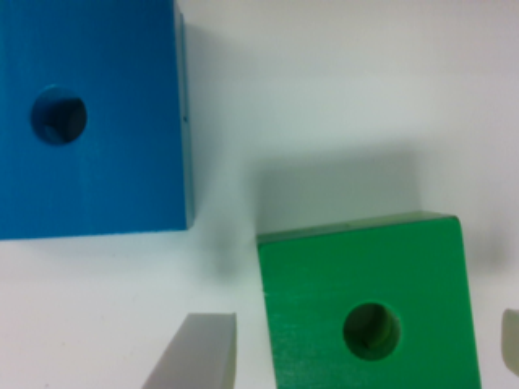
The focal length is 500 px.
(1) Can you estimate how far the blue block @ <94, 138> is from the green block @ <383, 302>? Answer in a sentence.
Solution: The distance of the green block @ <383, 302> from the blue block @ <94, 138> is about 9.5 centimetres.
